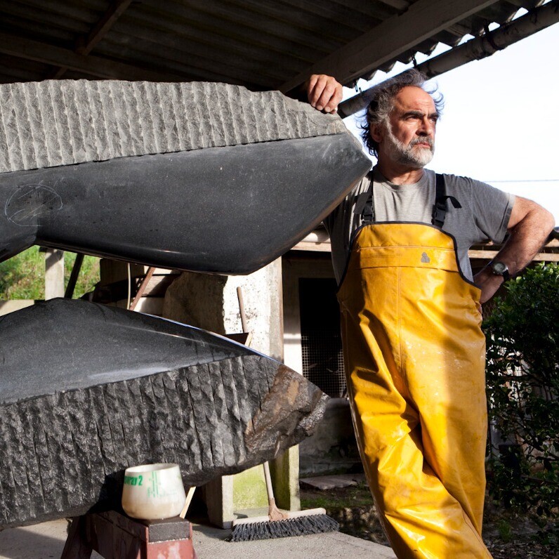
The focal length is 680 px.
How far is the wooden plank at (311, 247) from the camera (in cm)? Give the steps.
Edge pixels: (292, 247), (330, 247)
Physical size ≈ 30.0 cm
Size in the image = 330 − 292 = 38 px
Depth = focal length × physical size ÷ size in the image = 680 × 30.0 ÷ 38 = 536.8 cm
